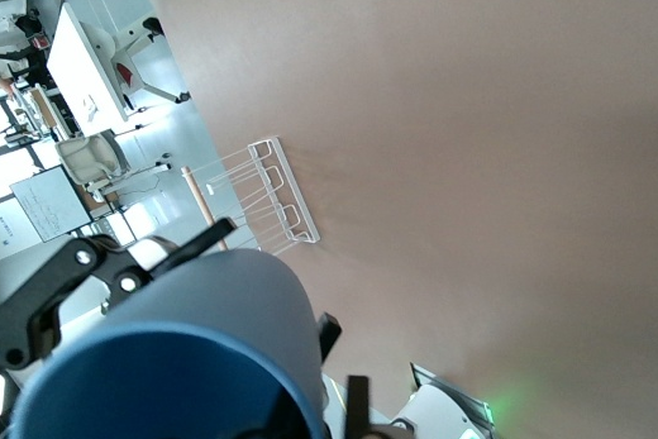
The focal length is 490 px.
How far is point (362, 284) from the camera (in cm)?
96.9
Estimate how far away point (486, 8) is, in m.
0.464
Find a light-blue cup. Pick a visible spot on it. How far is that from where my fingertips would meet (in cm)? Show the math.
Where the fingertips would meet: pixel (329, 405), depth: about 16.4 cm
Light-blue cup: pixel (187, 364), depth: about 18.6 cm
Forward = object depth - fingertip depth = 18.6 - 16.4 = 2.2 cm
Right of the fingertips: about -5.5 cm
Down from the fingertips: about -0.7 cm
Total distance = sqrt(forward^2 + right^2 + down^2) = sqrt(2.2^2 + (-5.5)^2 + (-0.7)^2) = 6.0 cm
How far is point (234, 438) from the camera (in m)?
0.122
